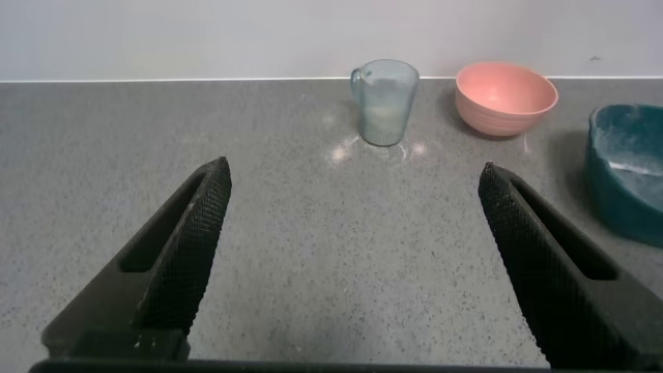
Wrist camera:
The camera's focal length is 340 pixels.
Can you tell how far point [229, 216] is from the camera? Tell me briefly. From the viewpoint of this photo, point [229, 216] is 17.5 inches away.
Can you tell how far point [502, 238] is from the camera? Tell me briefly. From the viewpoint of this photo, point [502, 238] is 4.1 inches away.
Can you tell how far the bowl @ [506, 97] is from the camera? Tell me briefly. From the viewpoint of this photo, the bowl @ [506, 97] is 21.9 inches away.
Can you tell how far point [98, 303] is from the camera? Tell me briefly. From the viewpoint of this photo, point [98, 303] is 2.6 inches away.
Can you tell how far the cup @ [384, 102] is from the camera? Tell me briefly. From the viewpoint of this photo, the cup @ [384, 102] is 18.2 inches away.
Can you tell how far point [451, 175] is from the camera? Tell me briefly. From the viewpoint of this photo, point [451, 175] is 19.1 inches away.
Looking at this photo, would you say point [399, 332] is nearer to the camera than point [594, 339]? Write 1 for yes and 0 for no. 0
